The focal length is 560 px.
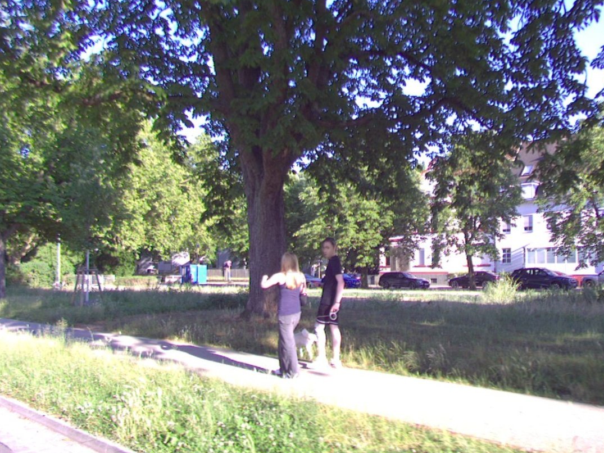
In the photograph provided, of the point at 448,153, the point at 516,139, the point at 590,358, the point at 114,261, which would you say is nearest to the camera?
the point at 590,358

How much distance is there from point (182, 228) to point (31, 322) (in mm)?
46622

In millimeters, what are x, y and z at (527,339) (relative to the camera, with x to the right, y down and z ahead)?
(3672, 1778, 8678)

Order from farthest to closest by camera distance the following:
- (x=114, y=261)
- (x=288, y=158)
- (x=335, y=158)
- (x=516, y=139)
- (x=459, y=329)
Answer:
(x=114, y=261) > (x=335, y=158) > (x=288, y=158) > (x=459, y=329) > (x=516, y=139)

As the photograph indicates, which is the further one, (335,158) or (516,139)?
(335,158)

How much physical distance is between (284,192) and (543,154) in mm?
5874

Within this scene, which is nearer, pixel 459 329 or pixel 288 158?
pixel 459 329

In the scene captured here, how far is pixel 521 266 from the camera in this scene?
4922cm

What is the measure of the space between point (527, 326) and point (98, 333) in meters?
10.3

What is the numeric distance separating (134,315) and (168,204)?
44.3m

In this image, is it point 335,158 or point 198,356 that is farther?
point 335,158

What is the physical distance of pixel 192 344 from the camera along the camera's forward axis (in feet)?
37.6

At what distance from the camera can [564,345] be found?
7768mm

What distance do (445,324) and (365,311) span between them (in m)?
3.92

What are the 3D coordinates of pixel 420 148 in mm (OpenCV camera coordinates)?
(2536, -1611, 11804)

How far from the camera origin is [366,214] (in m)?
40.6

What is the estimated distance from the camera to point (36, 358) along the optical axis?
10198mm

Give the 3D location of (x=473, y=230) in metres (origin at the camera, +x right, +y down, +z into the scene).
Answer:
(12.57, 0.23, 39.83)

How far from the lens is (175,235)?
64.4 m

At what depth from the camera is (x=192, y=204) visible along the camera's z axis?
7396cm

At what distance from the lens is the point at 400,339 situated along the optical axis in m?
9.38

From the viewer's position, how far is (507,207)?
34914 mm

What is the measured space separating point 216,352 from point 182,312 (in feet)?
25.5
